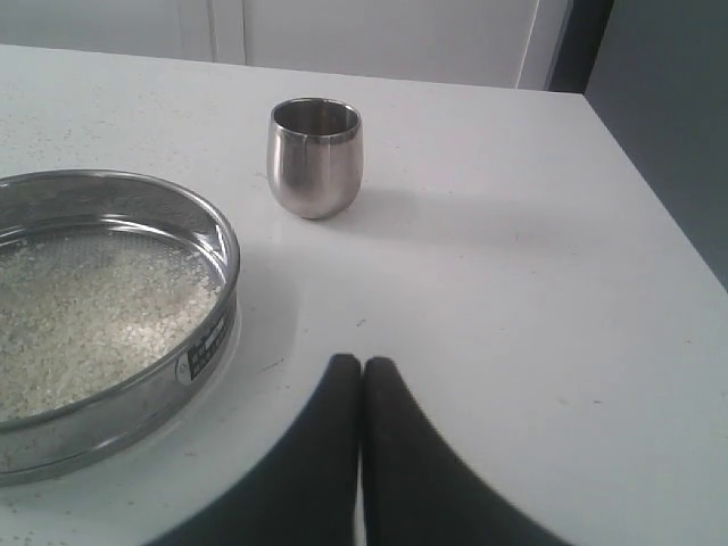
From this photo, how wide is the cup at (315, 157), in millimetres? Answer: Roughly 70 millimetres
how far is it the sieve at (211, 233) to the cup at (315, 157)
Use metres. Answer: Roughly 0.091 metres
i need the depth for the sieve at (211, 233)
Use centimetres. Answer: Roughly 37.4 centimetres
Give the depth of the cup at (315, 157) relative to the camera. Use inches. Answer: Roughly 15.7 inches
